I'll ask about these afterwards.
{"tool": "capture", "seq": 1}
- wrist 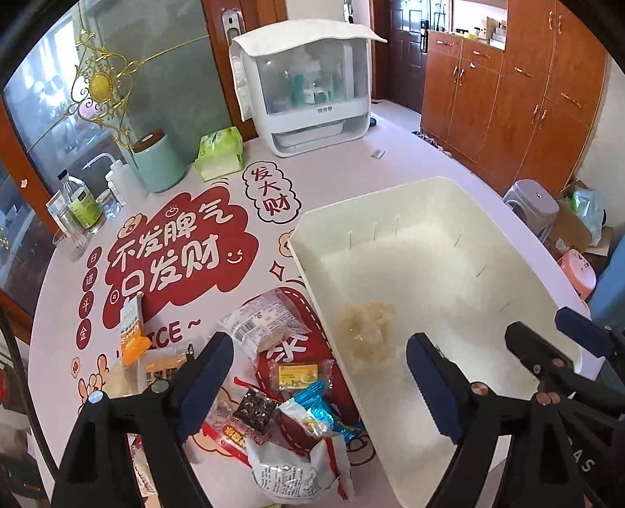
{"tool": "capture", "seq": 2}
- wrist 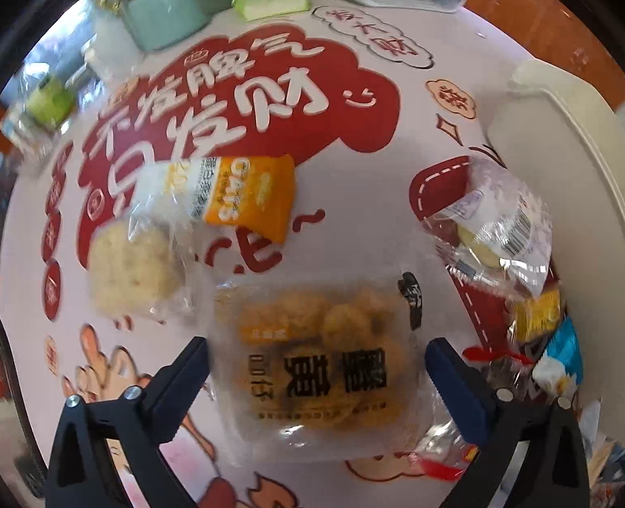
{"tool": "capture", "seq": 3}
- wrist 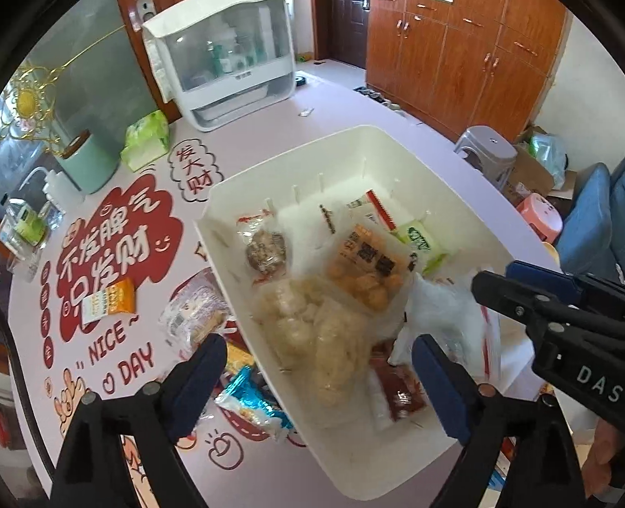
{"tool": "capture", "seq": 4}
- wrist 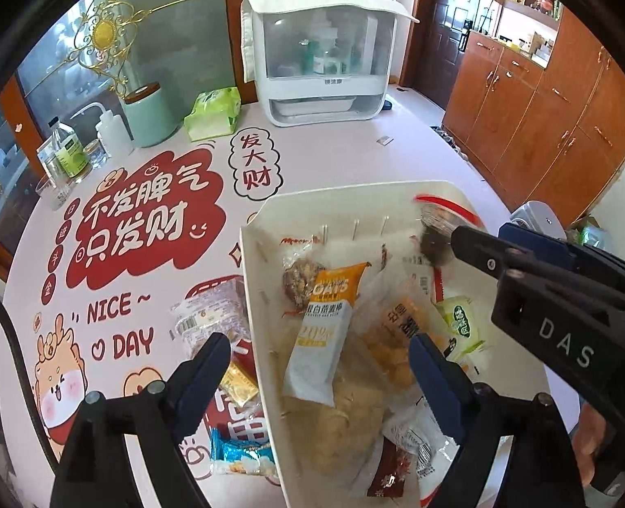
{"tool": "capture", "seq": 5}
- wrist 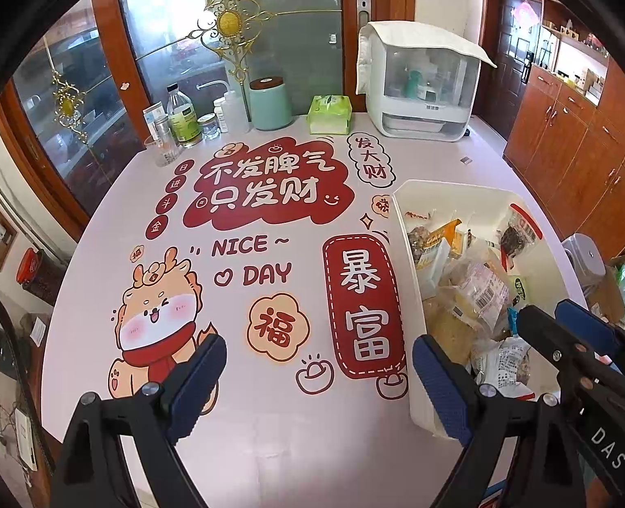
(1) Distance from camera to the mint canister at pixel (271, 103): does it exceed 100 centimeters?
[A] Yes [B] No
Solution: B
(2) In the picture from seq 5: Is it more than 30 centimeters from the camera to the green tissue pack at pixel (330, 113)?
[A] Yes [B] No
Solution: A
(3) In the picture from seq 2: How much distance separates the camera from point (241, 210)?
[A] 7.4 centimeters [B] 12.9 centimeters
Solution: B
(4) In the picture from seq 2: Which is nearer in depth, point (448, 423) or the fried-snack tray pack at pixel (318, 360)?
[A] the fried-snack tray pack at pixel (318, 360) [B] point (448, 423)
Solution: A
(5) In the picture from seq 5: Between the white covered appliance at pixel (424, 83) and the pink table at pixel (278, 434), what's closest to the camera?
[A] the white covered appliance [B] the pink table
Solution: B
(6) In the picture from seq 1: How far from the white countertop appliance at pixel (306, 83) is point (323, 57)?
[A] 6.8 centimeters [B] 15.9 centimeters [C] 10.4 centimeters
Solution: A
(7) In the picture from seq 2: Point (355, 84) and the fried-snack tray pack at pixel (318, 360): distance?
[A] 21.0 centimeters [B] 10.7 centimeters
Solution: A
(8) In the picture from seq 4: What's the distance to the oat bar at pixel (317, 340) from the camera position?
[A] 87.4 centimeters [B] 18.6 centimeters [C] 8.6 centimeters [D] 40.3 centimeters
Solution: B
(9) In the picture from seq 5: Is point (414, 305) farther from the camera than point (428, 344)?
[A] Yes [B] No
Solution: A
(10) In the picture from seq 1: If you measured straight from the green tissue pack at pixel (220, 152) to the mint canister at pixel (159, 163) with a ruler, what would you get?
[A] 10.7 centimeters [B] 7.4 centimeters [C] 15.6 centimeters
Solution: C
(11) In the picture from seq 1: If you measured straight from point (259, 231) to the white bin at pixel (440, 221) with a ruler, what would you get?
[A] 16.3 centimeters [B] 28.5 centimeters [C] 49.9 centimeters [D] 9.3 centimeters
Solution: B
